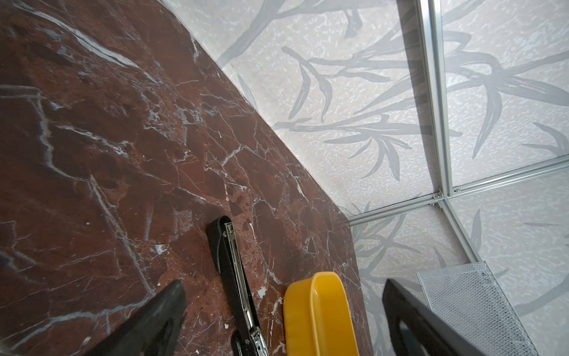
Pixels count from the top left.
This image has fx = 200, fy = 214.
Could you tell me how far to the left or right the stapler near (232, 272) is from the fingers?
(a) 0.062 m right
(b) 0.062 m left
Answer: b
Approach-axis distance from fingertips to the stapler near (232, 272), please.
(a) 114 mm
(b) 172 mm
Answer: a
